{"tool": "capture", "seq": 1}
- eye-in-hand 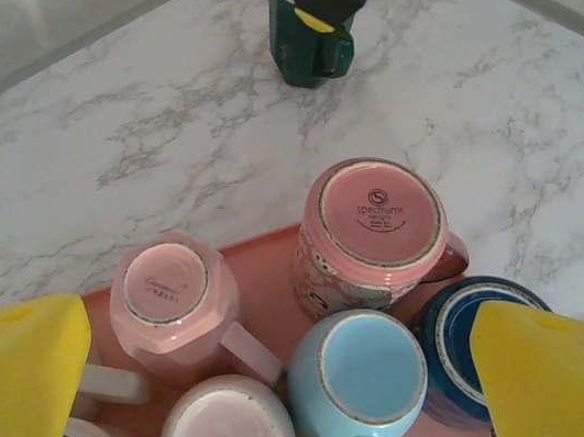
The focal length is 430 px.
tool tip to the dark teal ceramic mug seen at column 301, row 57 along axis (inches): 14.2
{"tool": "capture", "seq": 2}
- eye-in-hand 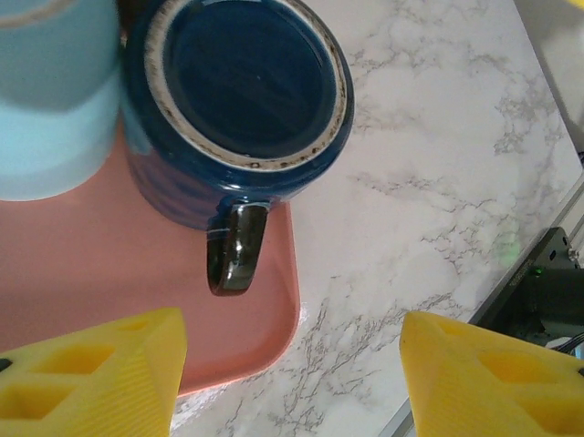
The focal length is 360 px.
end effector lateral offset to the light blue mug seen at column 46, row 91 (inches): left 2.6
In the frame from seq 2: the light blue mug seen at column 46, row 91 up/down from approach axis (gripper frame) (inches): up 2.2
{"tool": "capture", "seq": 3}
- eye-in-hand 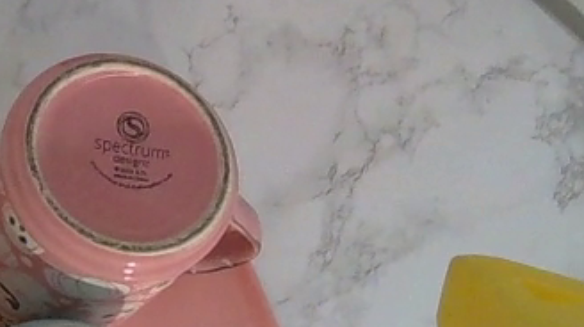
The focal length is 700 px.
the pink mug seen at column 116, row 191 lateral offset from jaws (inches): left 1.1
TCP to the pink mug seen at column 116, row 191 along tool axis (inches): 4.5
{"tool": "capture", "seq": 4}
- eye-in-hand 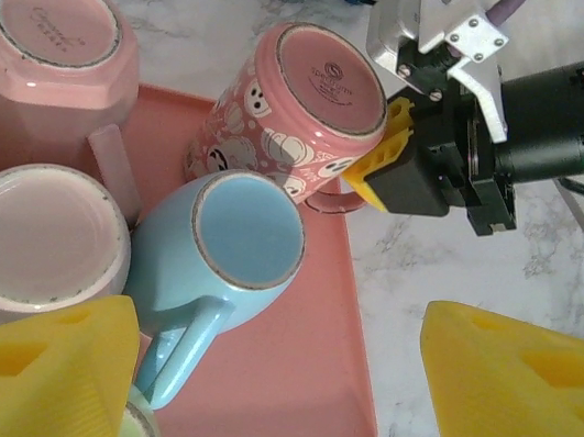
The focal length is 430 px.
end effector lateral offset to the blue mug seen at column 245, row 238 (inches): left 0.6
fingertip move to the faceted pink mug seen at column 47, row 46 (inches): left 3.7, up 1.5 and forward 4.1
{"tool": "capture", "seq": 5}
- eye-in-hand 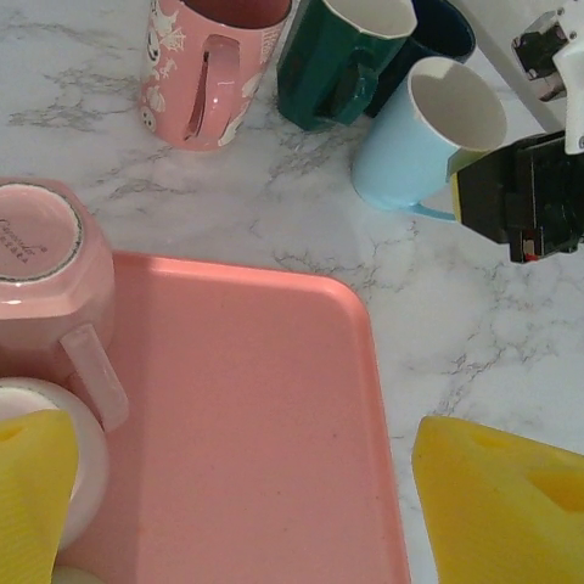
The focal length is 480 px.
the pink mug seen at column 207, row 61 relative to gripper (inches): left 1.1, up 2.0 and forward 10.1
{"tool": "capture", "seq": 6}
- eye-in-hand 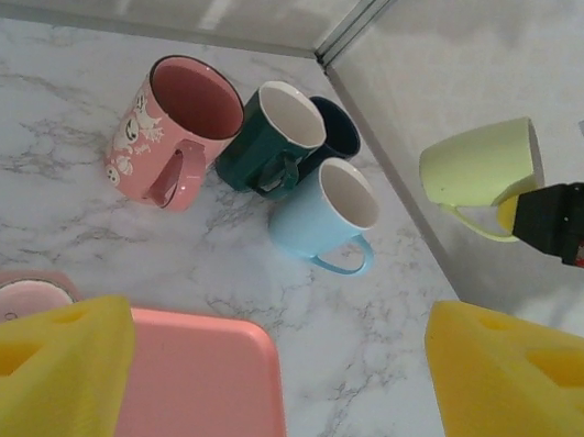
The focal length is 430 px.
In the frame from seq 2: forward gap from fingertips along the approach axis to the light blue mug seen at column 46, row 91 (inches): 1.1
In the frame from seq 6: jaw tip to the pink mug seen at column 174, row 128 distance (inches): 10.0
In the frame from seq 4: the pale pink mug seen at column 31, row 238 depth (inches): 5.8
